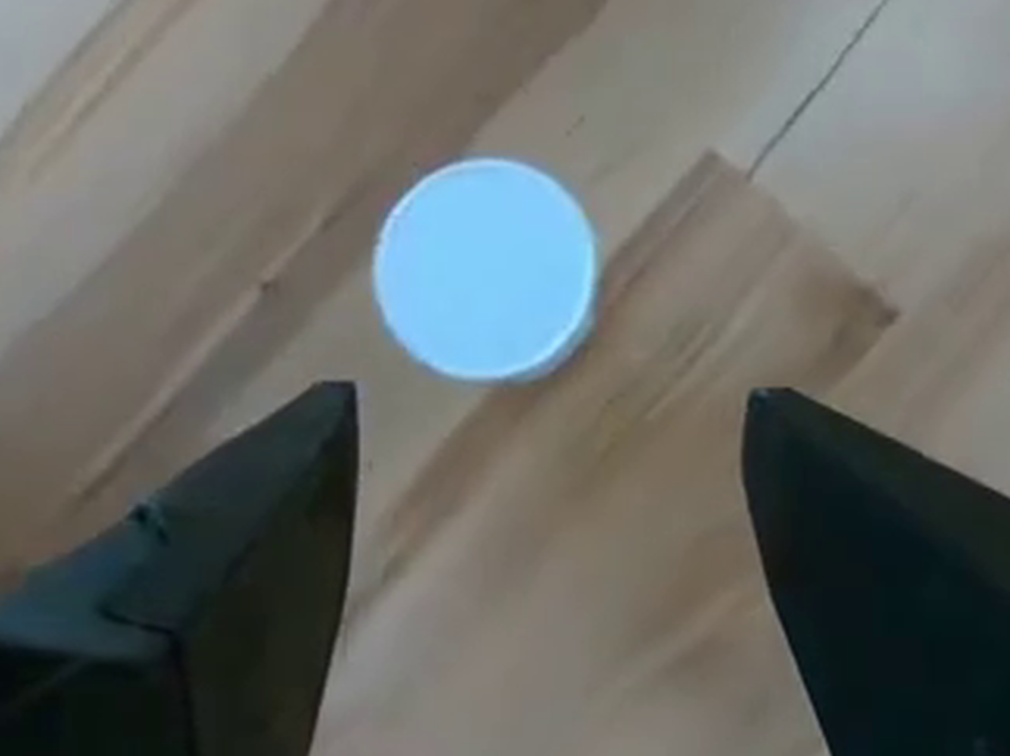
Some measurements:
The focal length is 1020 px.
* **required jaw opening for the upright white-capped bottle:** 3 cm
* **the upright white-capped bottle distance from viewpoint:** 12 cm
